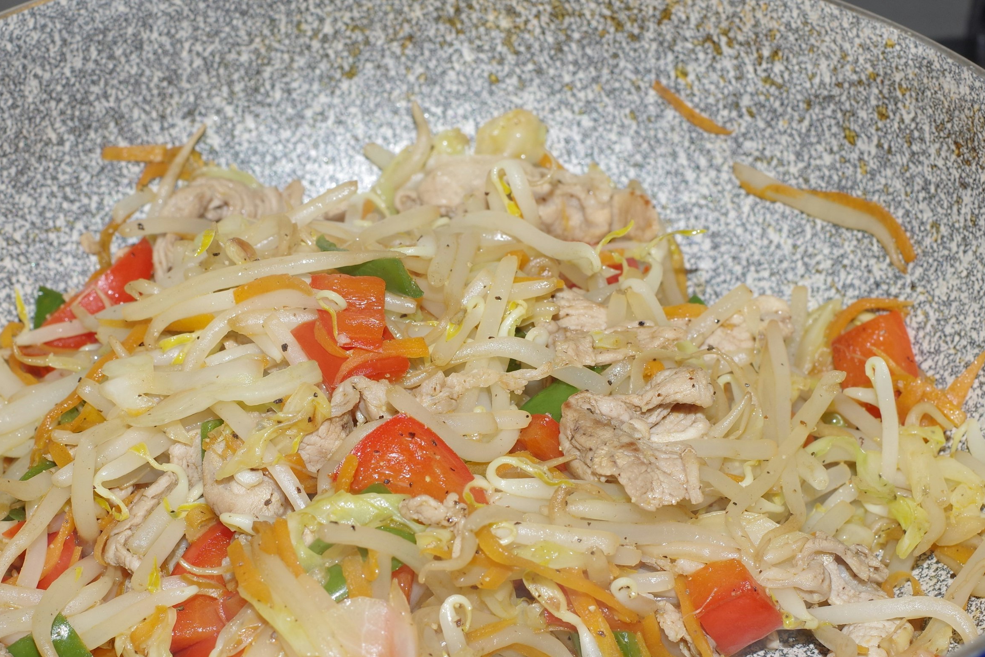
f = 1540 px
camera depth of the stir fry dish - 10.7 inches
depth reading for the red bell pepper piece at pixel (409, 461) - 10.7 inches
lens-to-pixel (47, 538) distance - 11.3 inches
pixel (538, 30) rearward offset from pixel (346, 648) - 3.9 inches
